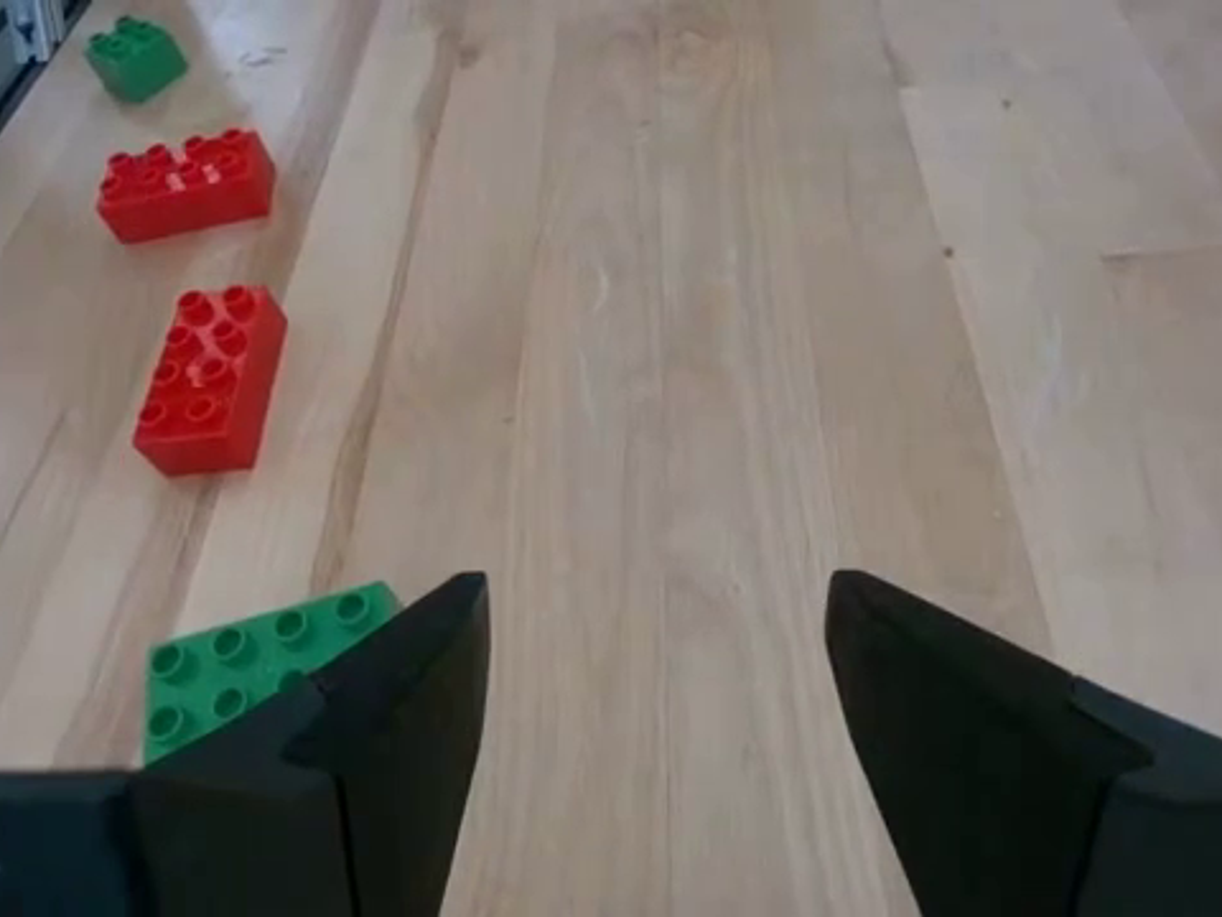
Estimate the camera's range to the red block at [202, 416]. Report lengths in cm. 24.7cm
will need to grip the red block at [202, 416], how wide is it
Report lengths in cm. 3.5cm
